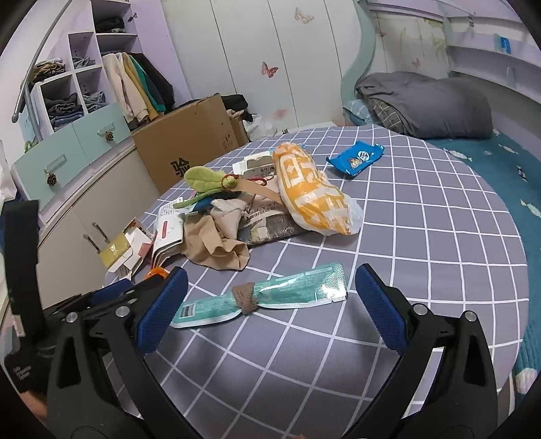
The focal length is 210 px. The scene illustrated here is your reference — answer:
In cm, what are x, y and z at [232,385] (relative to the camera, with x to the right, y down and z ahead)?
(-2.6, 12.1, 10.2)

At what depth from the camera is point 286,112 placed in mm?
1471

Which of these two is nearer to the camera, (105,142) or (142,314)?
(142,314)

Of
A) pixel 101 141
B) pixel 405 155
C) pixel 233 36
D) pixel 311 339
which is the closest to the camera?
pixel 311 339

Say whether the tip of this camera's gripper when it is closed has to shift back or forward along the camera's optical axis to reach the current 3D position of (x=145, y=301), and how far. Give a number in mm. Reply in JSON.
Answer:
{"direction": "back", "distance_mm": 57}

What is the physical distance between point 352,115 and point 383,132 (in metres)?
1.159

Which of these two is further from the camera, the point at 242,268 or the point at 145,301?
the point at 242,268

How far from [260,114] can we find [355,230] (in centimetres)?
151.2

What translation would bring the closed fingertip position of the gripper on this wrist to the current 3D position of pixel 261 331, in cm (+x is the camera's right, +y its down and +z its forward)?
(-0.8, 5.5, 0.5)

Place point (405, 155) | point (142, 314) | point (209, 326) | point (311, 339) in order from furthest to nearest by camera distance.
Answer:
point (405, 155)
point (209, 326)
point (311, 339)
point (142, 314)

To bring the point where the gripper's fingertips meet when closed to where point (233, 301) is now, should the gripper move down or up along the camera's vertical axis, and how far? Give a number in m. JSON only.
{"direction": "down", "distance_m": 0.036}

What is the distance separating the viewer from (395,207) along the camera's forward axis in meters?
0.196

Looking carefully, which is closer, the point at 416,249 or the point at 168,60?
the point at 416,249

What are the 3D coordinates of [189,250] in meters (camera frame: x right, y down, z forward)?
(-0.087, 0.046, 0.210)

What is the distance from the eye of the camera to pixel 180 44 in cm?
110.0

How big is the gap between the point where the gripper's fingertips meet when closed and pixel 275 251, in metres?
0.067

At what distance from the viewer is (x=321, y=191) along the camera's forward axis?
0.181 meters

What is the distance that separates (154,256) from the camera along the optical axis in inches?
7.97

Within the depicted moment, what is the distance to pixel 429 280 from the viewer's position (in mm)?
122

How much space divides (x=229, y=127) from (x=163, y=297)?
115.7cm

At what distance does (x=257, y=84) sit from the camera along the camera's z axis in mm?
1345

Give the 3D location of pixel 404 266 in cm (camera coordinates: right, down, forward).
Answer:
(11.0, 4.8, 14.1)

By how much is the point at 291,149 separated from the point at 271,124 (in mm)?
1342

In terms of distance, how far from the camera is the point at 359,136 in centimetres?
36.0

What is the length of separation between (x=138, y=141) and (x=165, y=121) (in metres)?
0.208

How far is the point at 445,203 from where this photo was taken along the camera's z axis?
173 mm

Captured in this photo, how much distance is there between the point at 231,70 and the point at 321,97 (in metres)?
0.704
